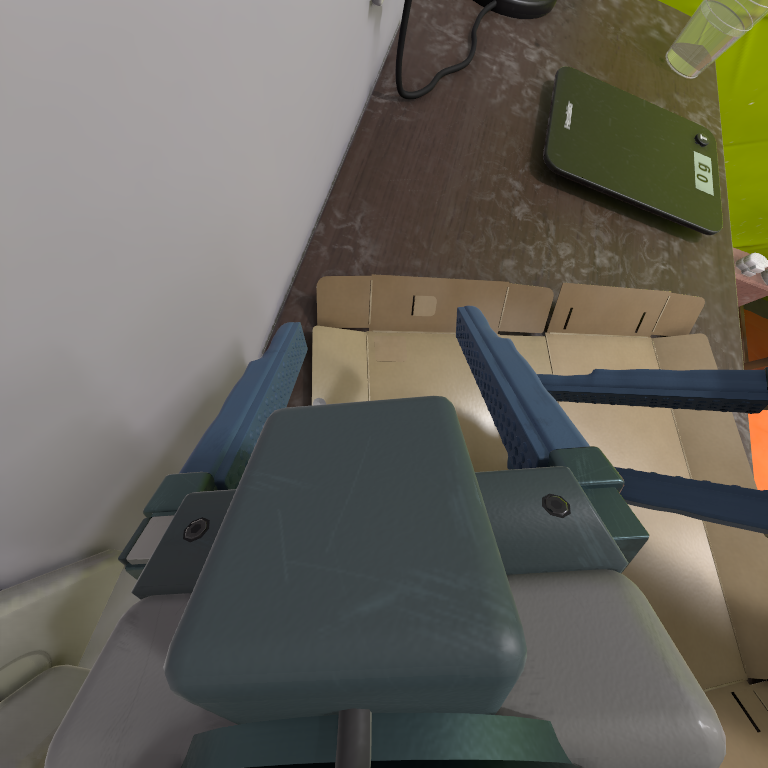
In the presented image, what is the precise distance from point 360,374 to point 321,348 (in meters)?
0.035

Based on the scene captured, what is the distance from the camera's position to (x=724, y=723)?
0.215m

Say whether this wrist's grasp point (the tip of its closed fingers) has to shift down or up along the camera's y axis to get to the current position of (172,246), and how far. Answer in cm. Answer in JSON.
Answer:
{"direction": "up", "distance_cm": 1.8}

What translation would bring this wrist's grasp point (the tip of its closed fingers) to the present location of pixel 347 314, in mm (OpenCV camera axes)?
(-26, -25, 77)

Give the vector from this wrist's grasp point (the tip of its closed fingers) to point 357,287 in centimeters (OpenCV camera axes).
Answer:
(-1.8, -4.4, 7.0)

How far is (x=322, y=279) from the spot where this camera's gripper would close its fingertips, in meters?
0.088

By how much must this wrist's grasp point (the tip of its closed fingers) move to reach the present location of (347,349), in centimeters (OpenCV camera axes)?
(-2.6, 0.3, 7.5)

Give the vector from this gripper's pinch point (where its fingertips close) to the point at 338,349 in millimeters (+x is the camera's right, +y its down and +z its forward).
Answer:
(-32, 3, 71)

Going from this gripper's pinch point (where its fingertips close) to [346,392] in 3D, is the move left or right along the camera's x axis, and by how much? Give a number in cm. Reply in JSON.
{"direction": "left", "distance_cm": 2.6}

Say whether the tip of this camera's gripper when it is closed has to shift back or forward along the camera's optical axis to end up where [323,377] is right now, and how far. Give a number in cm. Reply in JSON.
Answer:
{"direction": "forward", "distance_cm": 6.0}

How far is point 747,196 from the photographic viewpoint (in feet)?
3.506

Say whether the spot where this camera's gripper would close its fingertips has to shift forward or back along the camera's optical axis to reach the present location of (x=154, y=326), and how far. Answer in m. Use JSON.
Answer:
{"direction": "back", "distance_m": 0.055}

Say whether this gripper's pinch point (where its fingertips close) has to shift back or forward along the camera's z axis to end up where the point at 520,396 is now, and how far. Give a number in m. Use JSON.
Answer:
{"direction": "back", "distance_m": 0.069}

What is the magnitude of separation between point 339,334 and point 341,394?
0.048 m

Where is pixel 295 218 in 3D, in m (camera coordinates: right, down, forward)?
(-0.063, -0.119, 0.223)

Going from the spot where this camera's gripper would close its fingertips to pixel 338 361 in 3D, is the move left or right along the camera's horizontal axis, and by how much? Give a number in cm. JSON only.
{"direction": "left", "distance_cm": 3.2}

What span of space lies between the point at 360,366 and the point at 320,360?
0.032 metres

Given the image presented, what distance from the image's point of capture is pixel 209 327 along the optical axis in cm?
15.0

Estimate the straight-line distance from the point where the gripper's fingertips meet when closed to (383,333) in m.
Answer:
0.089

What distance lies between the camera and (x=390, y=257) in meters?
0.276
